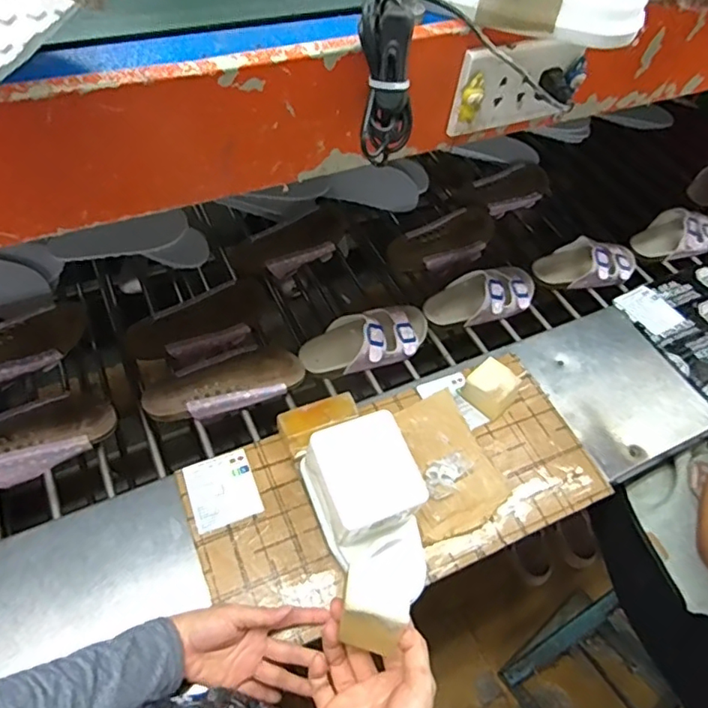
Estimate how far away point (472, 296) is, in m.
0.864
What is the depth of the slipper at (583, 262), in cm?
96.4
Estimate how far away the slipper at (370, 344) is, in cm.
81.9
